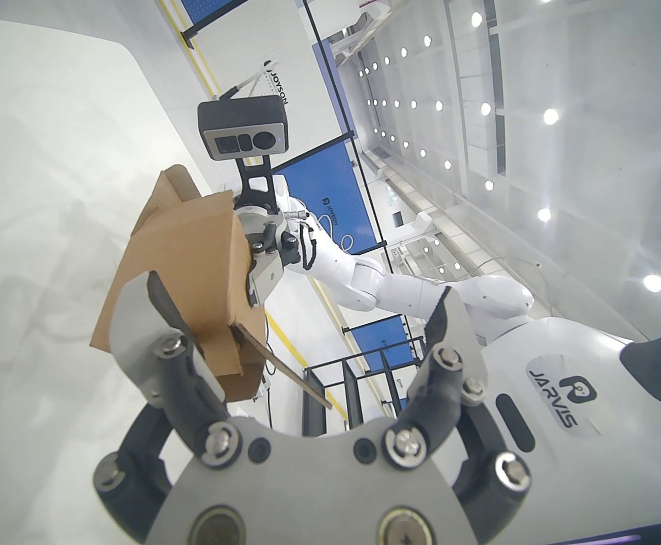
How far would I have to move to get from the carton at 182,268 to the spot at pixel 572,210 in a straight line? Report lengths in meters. 4.83 meters
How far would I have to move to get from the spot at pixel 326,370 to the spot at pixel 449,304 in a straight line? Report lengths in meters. 2.81 meters
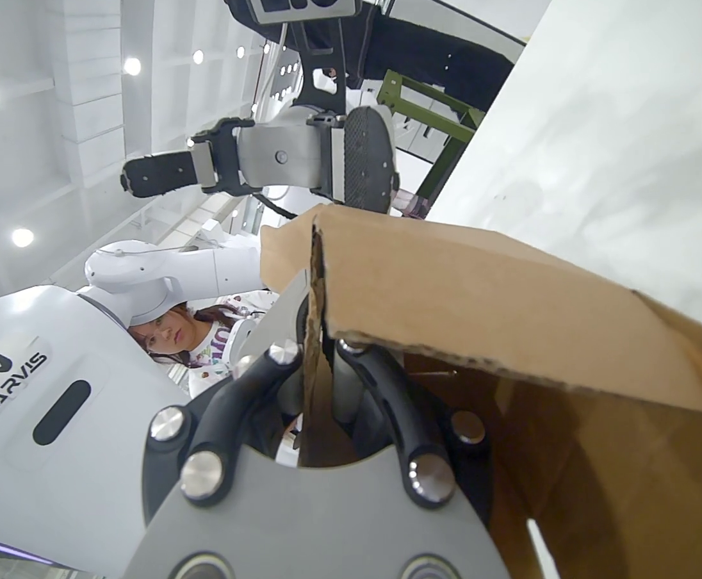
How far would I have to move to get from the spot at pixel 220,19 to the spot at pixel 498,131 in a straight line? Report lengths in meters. 5.87 meters
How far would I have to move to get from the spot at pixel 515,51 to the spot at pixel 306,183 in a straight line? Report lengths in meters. 1.26 meters
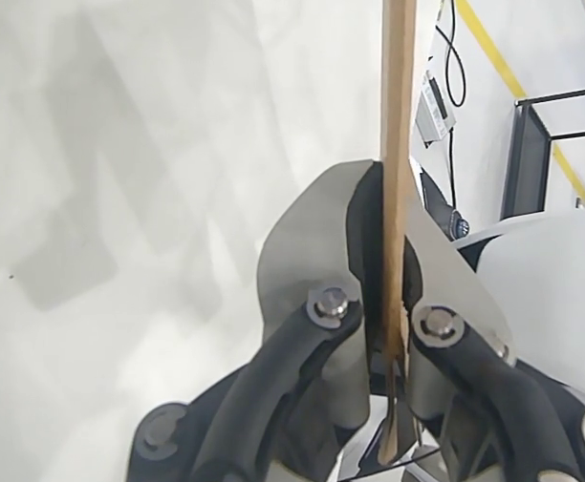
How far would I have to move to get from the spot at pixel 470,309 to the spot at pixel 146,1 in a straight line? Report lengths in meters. 0.23 meters
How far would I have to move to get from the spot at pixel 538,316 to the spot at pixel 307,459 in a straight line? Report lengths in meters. 0.41 meters
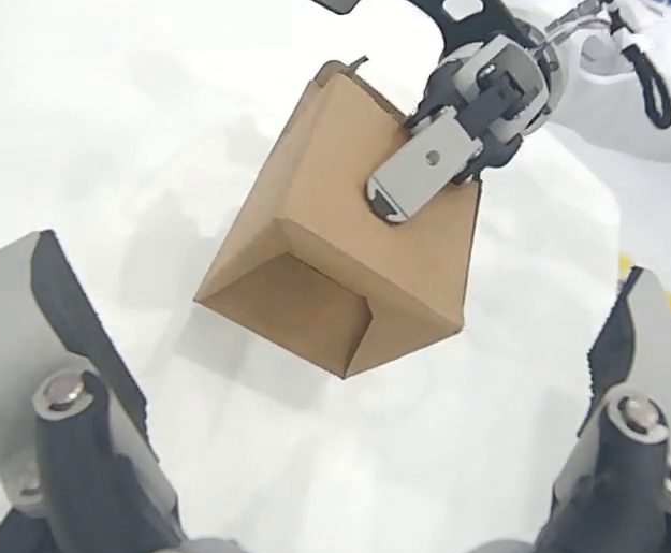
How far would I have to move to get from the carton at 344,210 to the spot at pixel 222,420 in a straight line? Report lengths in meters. 0.15 meters
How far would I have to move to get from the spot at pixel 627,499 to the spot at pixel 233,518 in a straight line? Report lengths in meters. 0.23 meters
